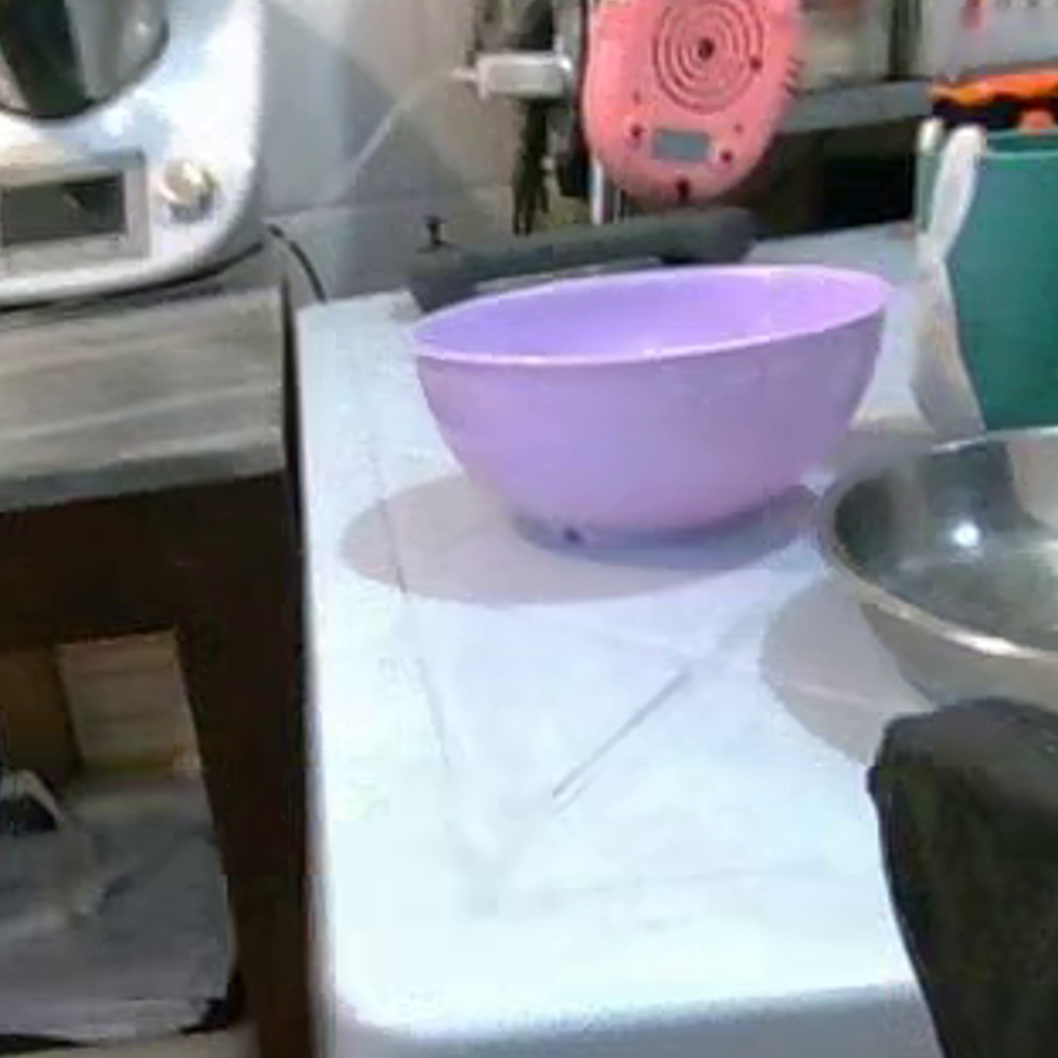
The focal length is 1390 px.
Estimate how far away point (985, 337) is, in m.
0.42
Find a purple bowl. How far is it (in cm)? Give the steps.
Position in the image: (625, 405)
Edge pixels: (436, 415), (866, 388)
Apparent span = √((866 - 436)² + (415 - 388)²) = 431 px
True span ≈ 12.0 cm
Depth = focal length · true span / apparent span = 1390 · 12.0 / 431 = 38.7 cm
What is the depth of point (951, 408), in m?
0.45
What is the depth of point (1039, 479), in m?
0.36
